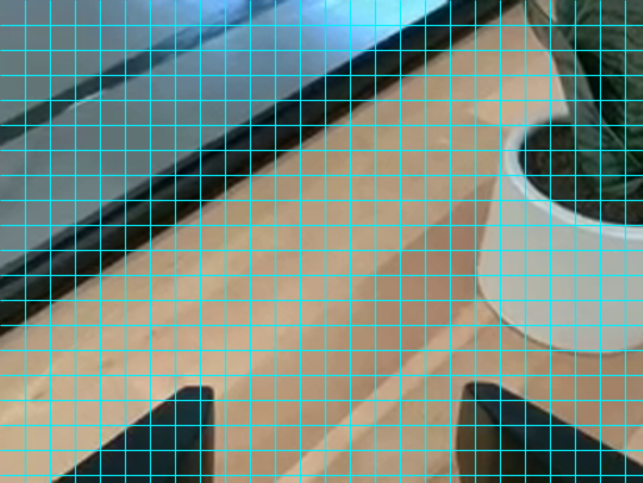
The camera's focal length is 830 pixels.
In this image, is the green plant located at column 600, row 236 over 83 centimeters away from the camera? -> no
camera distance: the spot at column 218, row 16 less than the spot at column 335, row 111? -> no
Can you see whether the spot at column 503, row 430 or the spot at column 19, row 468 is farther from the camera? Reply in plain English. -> Of the two, the spot at column 503, row 430 and the spot at column 19, row 468, the farther is the spot at column 19, row 468.
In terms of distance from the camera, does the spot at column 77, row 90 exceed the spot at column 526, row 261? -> yes
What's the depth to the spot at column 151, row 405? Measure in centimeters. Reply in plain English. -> The distance between the lens and the spot at column 151, row 405 is 34.9 centimeters.
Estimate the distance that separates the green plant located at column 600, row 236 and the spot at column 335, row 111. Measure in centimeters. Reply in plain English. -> The straight-line distance between the green plant located at column 600, row 236 and the spot at column 335, row 111 is 21.8 centimeters.
